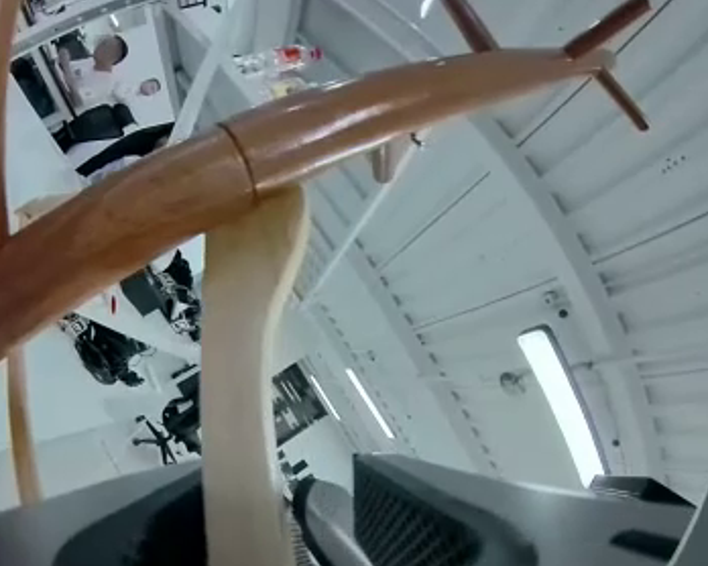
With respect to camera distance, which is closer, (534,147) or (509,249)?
(534,147)

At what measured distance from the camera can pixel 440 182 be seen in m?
2.036

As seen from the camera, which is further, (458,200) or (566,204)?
(458,200)

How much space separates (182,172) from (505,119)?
71.39 inches

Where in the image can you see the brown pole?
(119, 214)

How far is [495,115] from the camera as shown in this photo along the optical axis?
1505 mm

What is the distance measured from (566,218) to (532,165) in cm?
31.7

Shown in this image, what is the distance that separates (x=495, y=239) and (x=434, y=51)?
4.787 feet

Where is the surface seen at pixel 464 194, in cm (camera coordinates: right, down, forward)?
(70.6, -56.2, 192.7)

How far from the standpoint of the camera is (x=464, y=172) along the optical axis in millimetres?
1848

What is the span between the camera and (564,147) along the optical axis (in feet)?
4.334

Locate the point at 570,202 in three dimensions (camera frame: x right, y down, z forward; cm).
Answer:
(108.8, -41.3, 141.9)

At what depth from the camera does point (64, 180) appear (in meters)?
0.572

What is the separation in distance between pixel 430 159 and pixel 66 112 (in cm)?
243.7

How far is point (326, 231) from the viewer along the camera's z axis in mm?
1418

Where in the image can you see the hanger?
(255, 389)

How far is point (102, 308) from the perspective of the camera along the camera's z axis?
472 mm

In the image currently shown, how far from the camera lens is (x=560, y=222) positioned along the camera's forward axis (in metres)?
1.413
